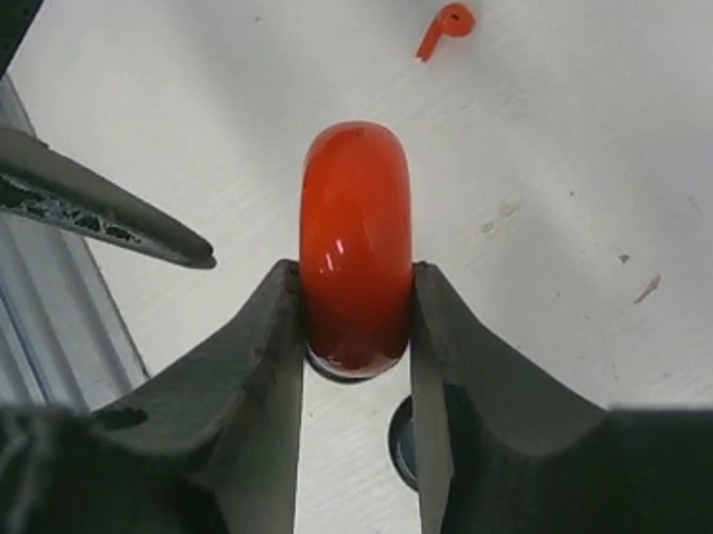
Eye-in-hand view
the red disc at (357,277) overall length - 48 millimeters
